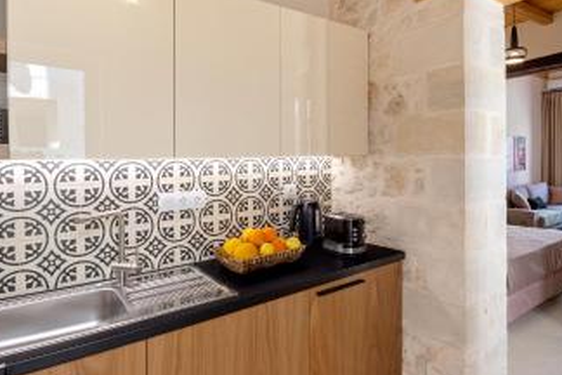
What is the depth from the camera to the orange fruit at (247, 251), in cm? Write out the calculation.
Edges: (232, 252), (258, 252)
Actual size across the line of sight ≈ 10.8 cm
Apparent size = 258 - 232 = 26 px
Focal length ≈ 370 px
Depth = focal length × actual size / apparent size = 370 × 10.8 / 26 = 153.7 cm
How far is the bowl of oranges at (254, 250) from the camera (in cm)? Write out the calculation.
Edges: (216, 259), (299, 239)
Actual size across the line of sight ≈ 36.7 cm
Apparent size = √((299 - 216)² + (259 - 239)²) = 85 px
Depth = focal length × actual size / apparent size = 370 × 36.7 / 85 = 159.8 cm
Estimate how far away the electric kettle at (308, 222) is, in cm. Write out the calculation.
Edges: (306, 199), (306, 245)
Actual size across the line of sight ≈ 24.8 cm
Apparent size = 245 - 199 = 46 px
Depth = focal length × actual size / apparent size = 370 × 24.8 / 46 = 199.5 cm
